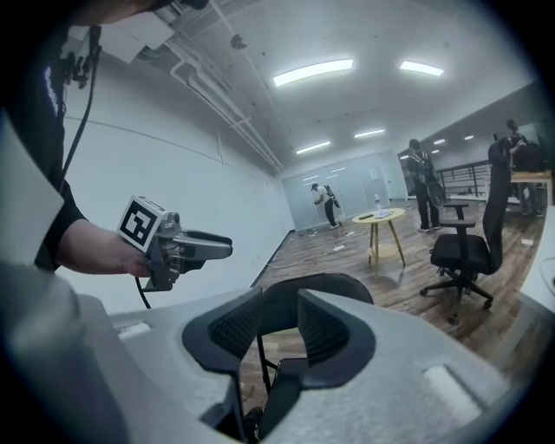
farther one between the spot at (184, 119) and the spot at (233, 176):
The spot at (233, 176).
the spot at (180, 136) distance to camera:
1.14 meters.
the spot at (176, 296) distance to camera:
0.80 meters.
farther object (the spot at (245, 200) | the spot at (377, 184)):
The spot at (377, 184).
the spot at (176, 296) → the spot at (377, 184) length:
6.31 meters.
